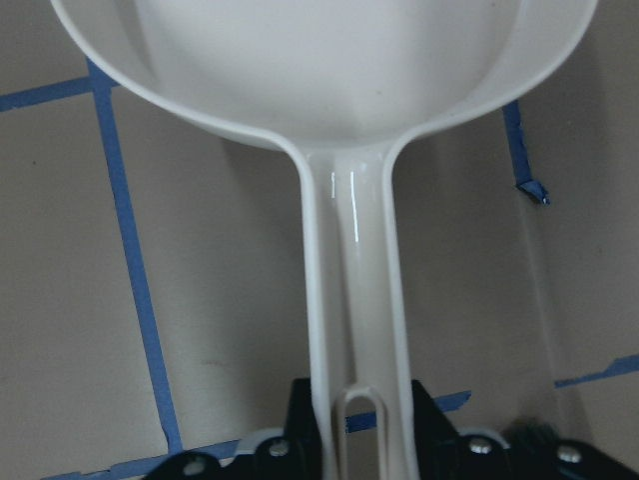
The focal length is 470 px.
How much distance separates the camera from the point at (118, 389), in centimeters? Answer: about 28.5 cm
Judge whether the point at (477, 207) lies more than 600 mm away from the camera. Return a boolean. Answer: false
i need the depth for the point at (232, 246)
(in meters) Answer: about 0.278 m
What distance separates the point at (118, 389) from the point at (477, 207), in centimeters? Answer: about 24.4 cm
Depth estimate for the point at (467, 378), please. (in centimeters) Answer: about 28.9 cm
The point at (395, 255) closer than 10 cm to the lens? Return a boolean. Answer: false
